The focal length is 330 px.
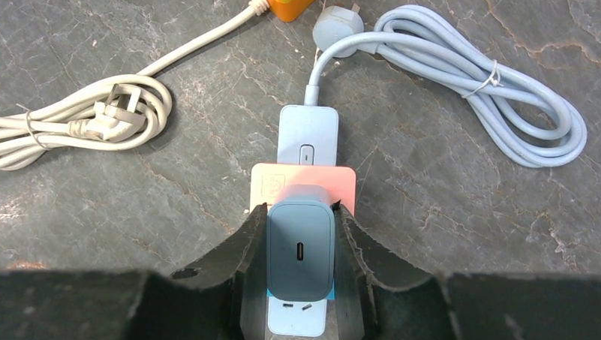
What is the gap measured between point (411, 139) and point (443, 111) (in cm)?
3.4

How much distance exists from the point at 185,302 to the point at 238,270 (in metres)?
0.034

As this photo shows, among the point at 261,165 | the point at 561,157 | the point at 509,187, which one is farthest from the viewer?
the point at 509,187

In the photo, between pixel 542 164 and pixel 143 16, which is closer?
pixel 542 164

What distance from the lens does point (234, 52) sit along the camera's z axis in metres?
0.269

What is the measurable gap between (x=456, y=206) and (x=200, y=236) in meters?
0.213

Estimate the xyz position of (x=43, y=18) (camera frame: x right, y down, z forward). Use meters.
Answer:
(-0.217, -0.128, 0.277)

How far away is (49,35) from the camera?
27.7cm

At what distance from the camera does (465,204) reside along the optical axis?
0.857ft

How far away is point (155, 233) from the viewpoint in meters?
0.275

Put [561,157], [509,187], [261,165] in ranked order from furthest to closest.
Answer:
[509,187] > [561,157] > [261,165]

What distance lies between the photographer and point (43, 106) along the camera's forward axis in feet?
0.912

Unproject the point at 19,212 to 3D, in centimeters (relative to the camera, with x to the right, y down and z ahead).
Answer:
(-24.2, 3.6, 28.1)

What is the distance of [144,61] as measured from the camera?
0.273 m

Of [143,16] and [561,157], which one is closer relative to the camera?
[561,157]

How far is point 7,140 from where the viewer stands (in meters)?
0.257

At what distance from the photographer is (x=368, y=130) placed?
26.4 centimetres

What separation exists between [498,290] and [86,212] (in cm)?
31.9

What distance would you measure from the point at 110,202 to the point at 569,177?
381 mm

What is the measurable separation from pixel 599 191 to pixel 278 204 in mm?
281

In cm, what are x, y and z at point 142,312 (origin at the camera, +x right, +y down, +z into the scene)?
(-1.6, 1.4, 3.3)

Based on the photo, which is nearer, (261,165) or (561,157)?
(261,165)

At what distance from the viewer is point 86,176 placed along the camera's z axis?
277 mm
